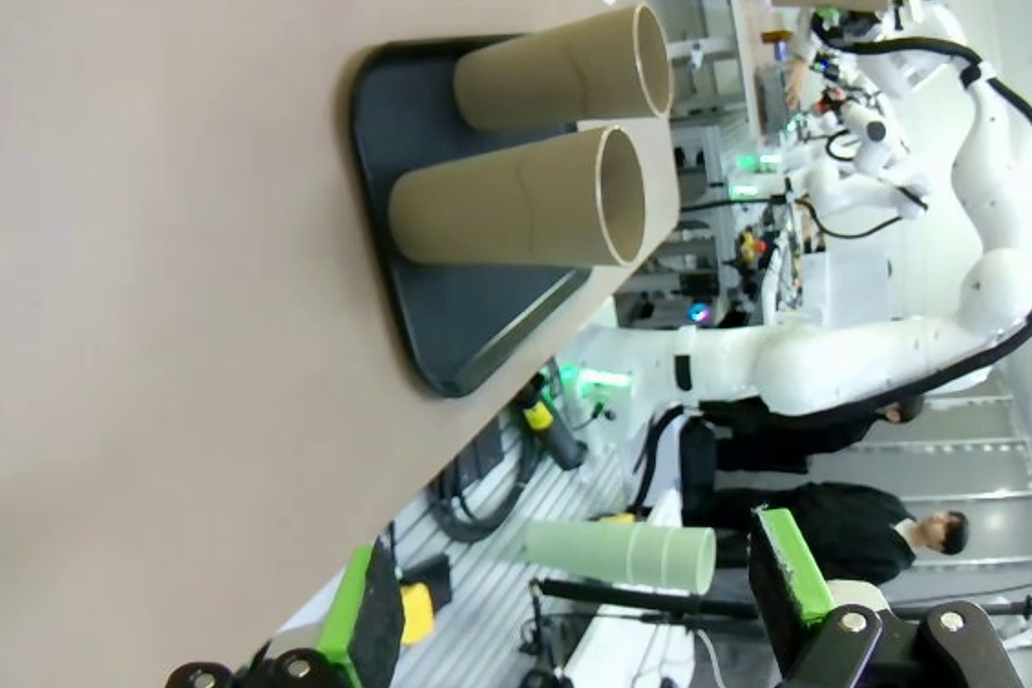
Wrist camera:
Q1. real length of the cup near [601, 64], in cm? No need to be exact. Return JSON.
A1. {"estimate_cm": 17}

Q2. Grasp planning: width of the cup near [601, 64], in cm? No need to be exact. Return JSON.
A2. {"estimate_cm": 7}

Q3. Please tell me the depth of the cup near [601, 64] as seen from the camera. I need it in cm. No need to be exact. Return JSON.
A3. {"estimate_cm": 44}

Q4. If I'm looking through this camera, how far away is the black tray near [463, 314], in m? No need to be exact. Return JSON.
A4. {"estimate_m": 0.52}

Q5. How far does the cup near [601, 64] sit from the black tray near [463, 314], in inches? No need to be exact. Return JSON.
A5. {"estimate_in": 9}

